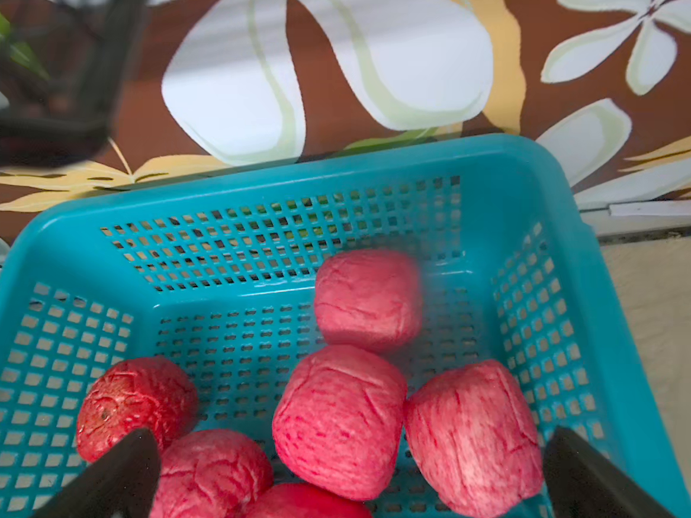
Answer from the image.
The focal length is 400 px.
- Check the photo: how much farther is point (x=259, y=231) than point (x=211, y=67)?
- Approximately 7.7 cm.
- Distance of point (x=453, y=260) from camera < 70 cm?
- Yes
- What's the straight distance from point (x=675, y=434) over to point (x=259, y=231)?
- Approximately 28.5 cm.
- Camera-to-point (x=23, y=289) range?
- Close to 26.5 cm.
- Point (x=399, y=22) vs point (x=343, y=128): is the first one nearer the camera?
- Yes
